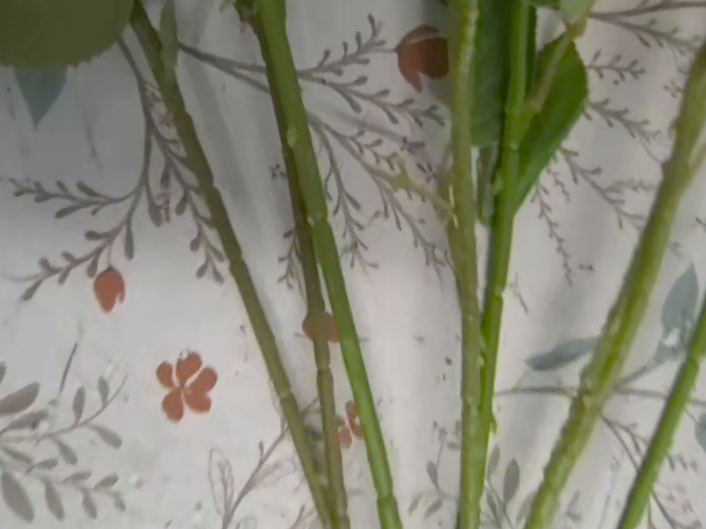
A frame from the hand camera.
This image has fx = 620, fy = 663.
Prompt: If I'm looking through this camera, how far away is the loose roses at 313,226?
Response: Somewhere near 15.0 centimetres.

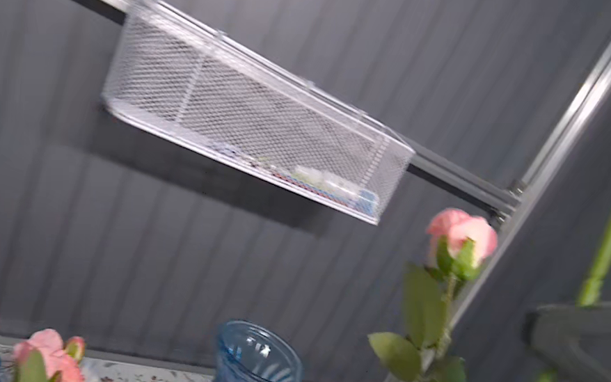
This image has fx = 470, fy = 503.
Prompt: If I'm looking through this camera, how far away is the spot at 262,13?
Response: Somewhere near 63.0 centimetres.

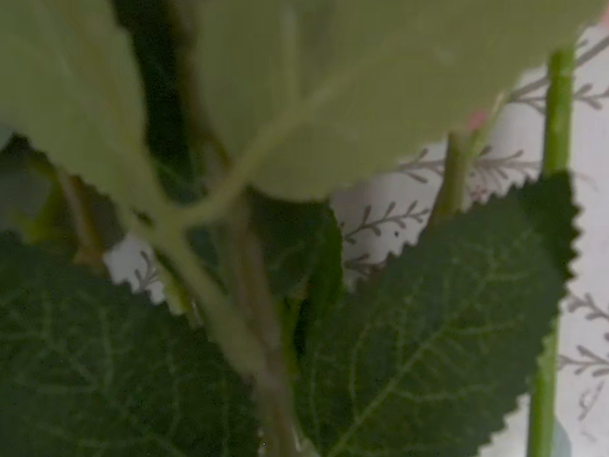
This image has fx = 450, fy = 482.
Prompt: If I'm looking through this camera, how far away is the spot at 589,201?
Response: Somewhere near 10.5 centimetres.

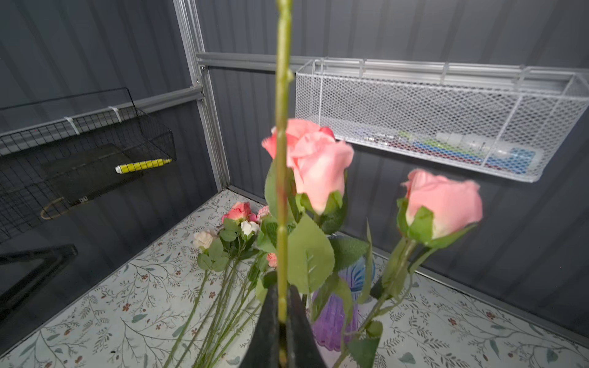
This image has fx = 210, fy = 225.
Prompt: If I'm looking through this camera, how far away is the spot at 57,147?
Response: Somewhere near 45.9 centimetres.

